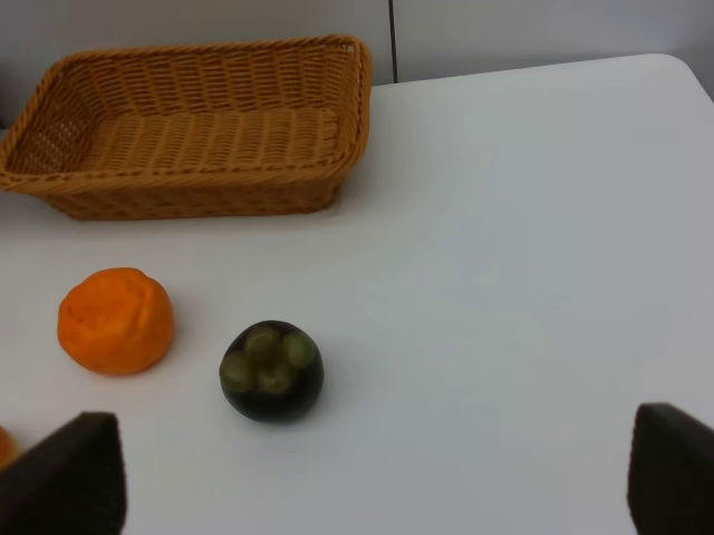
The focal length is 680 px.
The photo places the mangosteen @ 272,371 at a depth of 386 mm.
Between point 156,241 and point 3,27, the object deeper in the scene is point 3,27.
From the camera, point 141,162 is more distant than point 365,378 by 181 mm.
